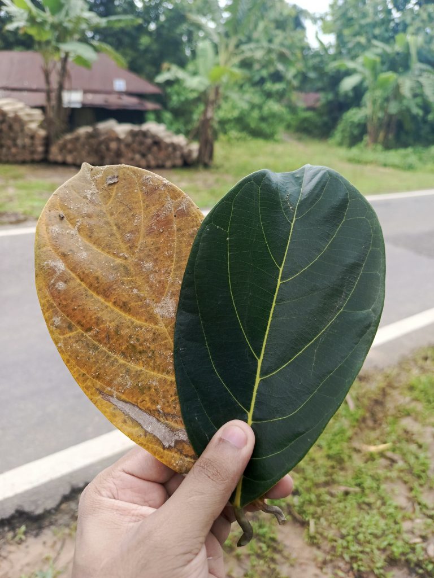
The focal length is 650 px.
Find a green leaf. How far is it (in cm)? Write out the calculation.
Location: (278, 315)
Edges: (234, 502), (313, 167)
Span in the image = sqrt((313 - 234)**2 + (502 - 167)**2) = 344 px
Real span ~ 17.8 cm
Distance = focal length * real span / span in the image = 650 * 17.8 / 344 = 33.6 cm
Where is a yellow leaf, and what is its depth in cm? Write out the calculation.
Location: (118, 297)
Edges: (100, 167), (155, 456)
Span in the image = sqrt((155 - 100)**2 + (456 - 167)**2) = 294 px
Real span ~ 15.8 cm
Distance = focal length * real span / span in the image = 650 * 15.8 / 294 = 34.9 cm
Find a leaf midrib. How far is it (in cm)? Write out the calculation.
Location: (266, 333)
Edges: (236, 506), (306, 169)
Span in the image = sqrt((306 - 236)**2 + (506 - 169)**2) = 344 px
Real span ~ 18.1 cm
Distance = focal length * real span / span in the image = 650 * 18.1 / 344 = 34.2 cm
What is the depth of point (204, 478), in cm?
37.5
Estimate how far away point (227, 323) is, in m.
0.337
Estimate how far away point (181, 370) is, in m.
0.342
